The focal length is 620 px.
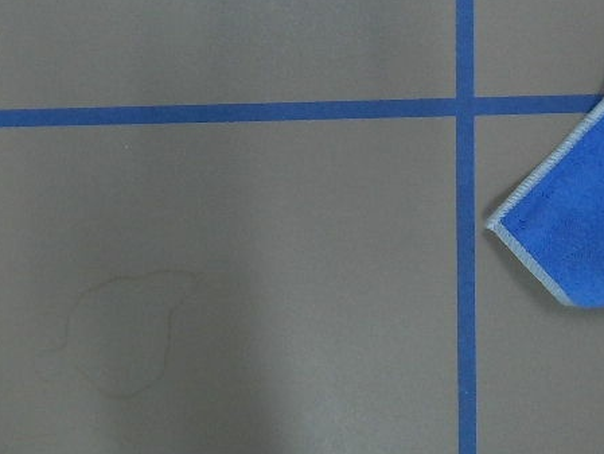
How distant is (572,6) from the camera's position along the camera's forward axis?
1.152 ft

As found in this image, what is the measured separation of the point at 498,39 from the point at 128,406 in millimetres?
296

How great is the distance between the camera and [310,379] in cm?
35.7

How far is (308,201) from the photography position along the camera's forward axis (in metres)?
0.354

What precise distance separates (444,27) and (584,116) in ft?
0.303

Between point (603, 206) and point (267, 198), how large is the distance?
0.187 metres

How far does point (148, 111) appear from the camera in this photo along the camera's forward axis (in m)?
0.353

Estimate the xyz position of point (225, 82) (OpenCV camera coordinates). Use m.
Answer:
(-0.044, -0.082, 0.352)

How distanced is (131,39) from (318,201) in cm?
14.1

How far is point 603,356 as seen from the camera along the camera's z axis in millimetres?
357

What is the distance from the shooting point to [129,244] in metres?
0.355

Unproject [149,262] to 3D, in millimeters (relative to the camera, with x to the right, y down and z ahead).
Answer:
(-88, 20, 355)

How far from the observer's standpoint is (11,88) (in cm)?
35.2

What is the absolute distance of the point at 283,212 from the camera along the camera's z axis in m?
0.354

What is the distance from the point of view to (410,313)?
35.6cm

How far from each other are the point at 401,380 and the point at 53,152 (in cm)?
23.9

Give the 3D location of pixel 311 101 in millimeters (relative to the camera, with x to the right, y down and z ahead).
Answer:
(5, -71, 352)

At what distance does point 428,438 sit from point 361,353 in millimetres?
62
